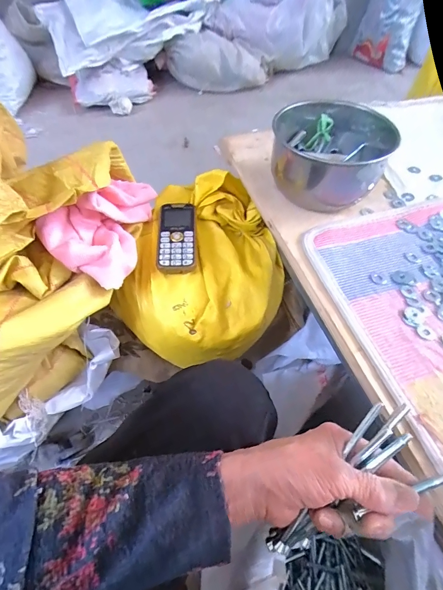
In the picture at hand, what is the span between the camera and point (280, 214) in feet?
1.58

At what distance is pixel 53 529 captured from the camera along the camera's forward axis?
253 mm

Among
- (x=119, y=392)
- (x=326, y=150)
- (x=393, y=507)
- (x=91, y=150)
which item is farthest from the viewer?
(x=119, y=392)

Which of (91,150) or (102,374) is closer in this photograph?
(91,150)

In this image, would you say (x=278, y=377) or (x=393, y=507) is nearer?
(x=393, y=507)

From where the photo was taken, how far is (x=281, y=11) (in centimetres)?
212.6

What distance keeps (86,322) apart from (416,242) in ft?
1.64

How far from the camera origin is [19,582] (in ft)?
0.79

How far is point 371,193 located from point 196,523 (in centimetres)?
49.8

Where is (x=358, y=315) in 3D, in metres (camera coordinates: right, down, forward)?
(0.156, 0.023, 0.372)

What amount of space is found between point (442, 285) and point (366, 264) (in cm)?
9.0

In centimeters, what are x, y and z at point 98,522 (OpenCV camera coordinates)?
(-9.4, 17.4, 24.8)

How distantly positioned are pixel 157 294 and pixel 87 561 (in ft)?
0.99

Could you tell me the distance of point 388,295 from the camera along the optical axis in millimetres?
386

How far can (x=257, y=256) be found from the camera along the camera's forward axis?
0.53m

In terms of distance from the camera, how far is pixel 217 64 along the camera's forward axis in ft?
7.26

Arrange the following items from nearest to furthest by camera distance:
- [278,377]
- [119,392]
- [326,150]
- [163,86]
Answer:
[326,150] < [278,377] < [119,392] < [163,86]

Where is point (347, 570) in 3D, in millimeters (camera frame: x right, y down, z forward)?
(196, 428, 505)

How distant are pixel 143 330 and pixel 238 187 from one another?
0.31 metres

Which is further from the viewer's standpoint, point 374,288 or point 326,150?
point 326,150

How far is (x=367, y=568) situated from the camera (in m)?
0.52

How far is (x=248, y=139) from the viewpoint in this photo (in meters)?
0.61

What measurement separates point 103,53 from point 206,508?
233.3 cm
